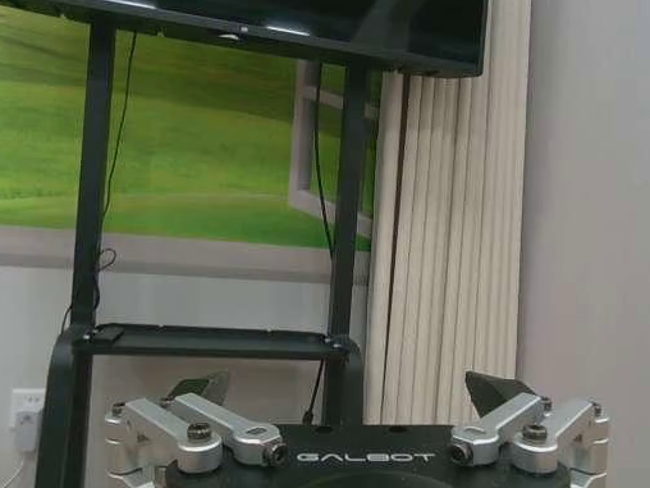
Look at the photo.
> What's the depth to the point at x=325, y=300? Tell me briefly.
In camera coordinates, the point at x=325, y=300 has a depth of 120.2 cm.
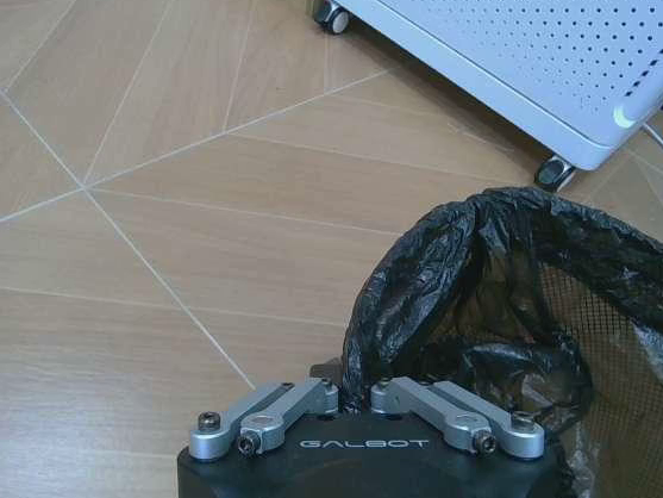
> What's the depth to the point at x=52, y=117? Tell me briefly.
In camera coordinates, the point at x=52, y=117 has a depth of 58.2 cm.
